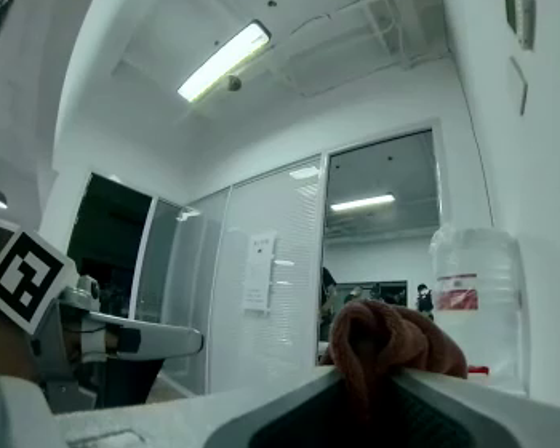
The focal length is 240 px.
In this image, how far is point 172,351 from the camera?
21.2 centimetres

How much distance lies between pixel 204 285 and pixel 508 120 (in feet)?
9.369

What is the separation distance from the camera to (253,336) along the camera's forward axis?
77.93 inches

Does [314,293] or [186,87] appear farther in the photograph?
[186,87]

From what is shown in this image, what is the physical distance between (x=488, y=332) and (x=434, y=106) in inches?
67.15

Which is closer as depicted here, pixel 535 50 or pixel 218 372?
pixel 535 50

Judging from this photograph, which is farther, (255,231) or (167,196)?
(167,196)

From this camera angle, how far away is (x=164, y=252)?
351.1cm

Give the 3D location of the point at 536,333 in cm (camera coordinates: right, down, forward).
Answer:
(54.1, 24.3, 29.3)

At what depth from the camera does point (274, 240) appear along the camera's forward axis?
2143mm

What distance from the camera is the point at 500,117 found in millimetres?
472

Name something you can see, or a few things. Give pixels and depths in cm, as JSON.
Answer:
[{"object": "cloth", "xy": [399, 336], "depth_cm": 8.5}]

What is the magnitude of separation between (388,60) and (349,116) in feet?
2.477

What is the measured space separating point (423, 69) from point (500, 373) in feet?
7.536

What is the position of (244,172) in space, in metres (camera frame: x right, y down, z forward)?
(-0.418, -0.586, 2.865)

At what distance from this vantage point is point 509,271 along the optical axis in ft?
1.436

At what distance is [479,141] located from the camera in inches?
38.02

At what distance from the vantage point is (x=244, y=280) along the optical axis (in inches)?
89.06
